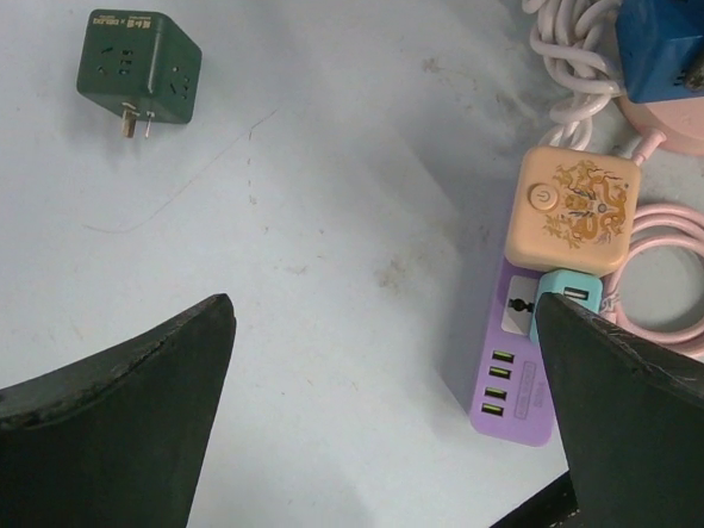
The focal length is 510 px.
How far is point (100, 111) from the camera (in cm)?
38.1
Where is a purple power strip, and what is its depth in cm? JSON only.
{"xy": [510, 405], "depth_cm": 29.6}
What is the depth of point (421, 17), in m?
0.364
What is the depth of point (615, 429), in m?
0.097
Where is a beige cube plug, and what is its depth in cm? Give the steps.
Location: (577, 191)
Edge pixels: (515, 203), (631, 223)
Size in pixels = √((631 - 515)² + (223 - 203)²) = 118 px
True size ≈ 5.5 cm
Depth = focal length · true size / size in pixels = 510 · 5.5 / 118 = 23.8 cm
